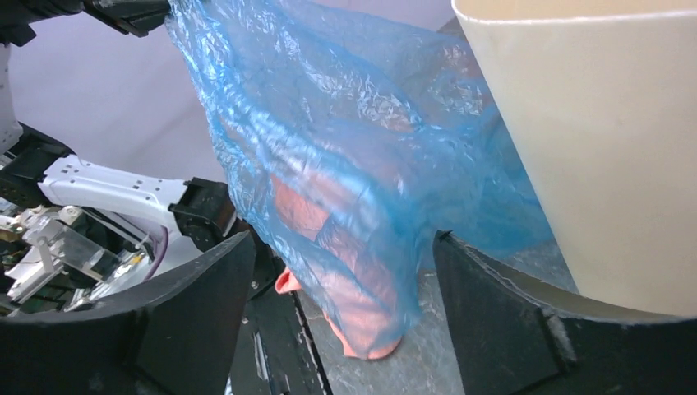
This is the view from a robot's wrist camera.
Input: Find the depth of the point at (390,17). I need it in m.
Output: 0.799
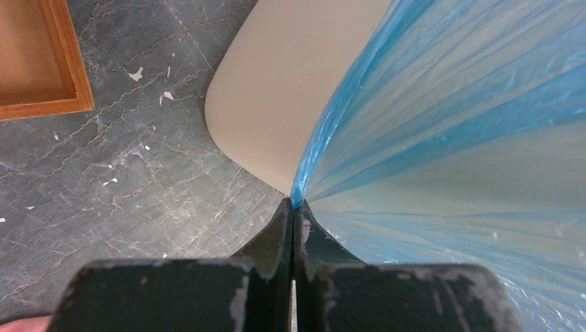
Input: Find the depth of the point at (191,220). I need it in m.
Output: 0.253
